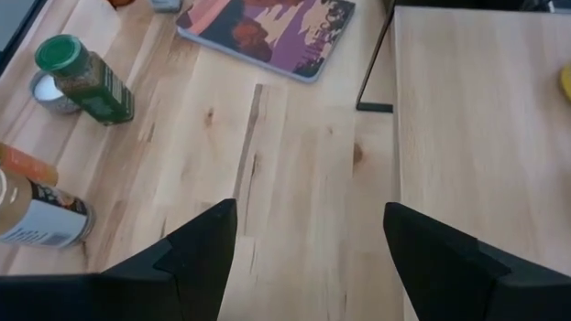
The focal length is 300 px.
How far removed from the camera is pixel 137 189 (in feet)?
1.121

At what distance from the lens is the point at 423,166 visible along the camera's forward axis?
184 millimetres

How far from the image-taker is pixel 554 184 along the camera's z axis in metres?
0.177

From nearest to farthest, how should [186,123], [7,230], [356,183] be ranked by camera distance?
[7,230] → [356,183] → [186,123]

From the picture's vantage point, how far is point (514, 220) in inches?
6.66

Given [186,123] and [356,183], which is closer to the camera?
[356,183]

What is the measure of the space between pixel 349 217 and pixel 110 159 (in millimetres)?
292

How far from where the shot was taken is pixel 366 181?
334 millimetres

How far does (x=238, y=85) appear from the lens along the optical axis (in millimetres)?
392

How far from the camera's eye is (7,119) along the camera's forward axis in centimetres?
38.7

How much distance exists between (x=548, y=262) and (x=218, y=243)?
0.183 m

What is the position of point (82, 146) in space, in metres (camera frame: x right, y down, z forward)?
(-0.253, -0.017, 0.366)

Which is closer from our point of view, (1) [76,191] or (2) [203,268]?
(2) [203,268]

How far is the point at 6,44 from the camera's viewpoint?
0.437m

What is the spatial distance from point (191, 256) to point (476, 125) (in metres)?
0.200

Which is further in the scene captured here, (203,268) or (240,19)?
(240,19)

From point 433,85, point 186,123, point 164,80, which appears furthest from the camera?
point 164,80

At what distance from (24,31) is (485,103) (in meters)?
0.607

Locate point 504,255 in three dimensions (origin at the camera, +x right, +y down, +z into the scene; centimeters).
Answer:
(5.0, 2.2, 6.7)

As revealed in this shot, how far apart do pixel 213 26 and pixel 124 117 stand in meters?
0.175

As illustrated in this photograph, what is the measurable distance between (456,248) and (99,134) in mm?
413

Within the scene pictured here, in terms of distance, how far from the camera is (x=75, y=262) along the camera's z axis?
12.30 inches

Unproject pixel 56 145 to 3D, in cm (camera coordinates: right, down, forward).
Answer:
(-28.8, -1.8, 36.9)
